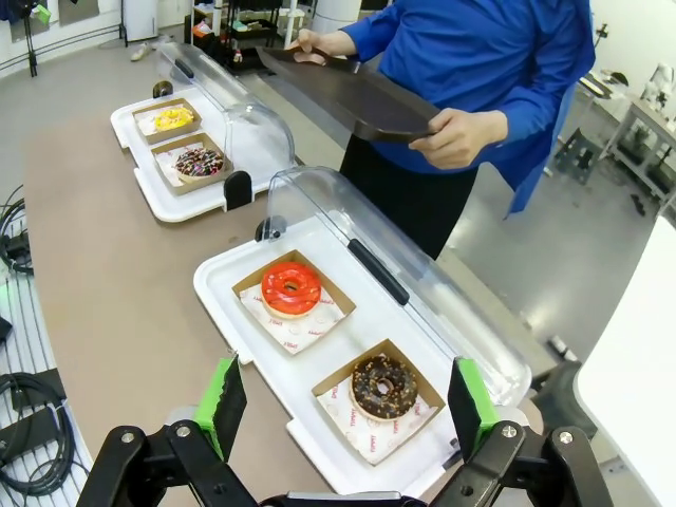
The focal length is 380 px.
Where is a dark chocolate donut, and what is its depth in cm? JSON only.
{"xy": [376, 370], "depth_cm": 50.7}
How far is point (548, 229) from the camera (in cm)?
241.2
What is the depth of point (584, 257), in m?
2.32
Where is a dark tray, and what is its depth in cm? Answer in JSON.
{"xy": [381, 111], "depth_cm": 62.4}
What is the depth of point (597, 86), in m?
2.28
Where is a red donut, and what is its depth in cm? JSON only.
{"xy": [289, 285], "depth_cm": 58.1}
